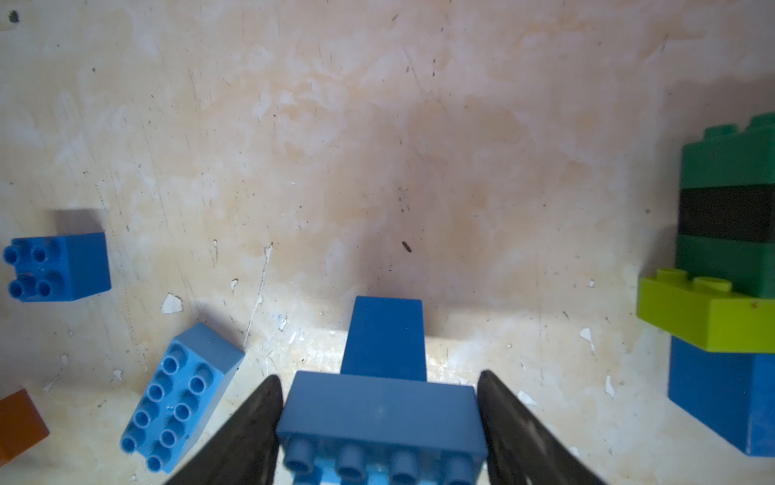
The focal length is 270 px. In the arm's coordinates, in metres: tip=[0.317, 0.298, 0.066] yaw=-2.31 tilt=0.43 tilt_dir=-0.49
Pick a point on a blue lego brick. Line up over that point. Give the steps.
Blue lego brick: pixel (200, 361)
Spot straight below the gripper: (380, 388)
Offset right in the image ≈ -0.093 m
Offset up in the image ≈ -0.011 m (as if seen from straight overhead; perspective puts the point's pixel above the landing spot)
Image right, in the arm's axes = (cos(yaw), sin(yaw)) = (cos(-2.31), sin(-2.31)) = (-0.674, -0.739)
Image up, in the arm's axes = (-sin(yaw), cos(yaw)) = (0.739, -0.674)
Move = offset right · image right + offset up · image up = -0.093 · (-0.674, -0.739) + (-0.011) · (0.739, -0.674) = (0.055, 0.076) m
Goal = tip + move = (0.317, 0.298) + (0.055, 0.076) = (0.372, 0.374) m
Distance to move = √(0.055² + 0.076²) = 0.094 m
Lined up to begin with (within 0.02 m)? 0.094 ≥ 0.02, so no
